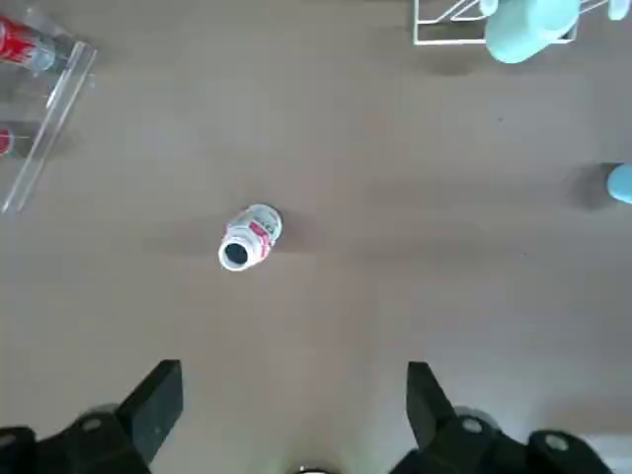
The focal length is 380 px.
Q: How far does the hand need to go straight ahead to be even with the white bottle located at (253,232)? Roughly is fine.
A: 30 centimetres.
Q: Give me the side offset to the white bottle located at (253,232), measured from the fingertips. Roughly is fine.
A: Left 7 centimetres.
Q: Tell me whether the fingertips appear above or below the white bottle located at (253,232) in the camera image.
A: Below.
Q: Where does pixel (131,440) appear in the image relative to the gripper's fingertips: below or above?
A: Below.
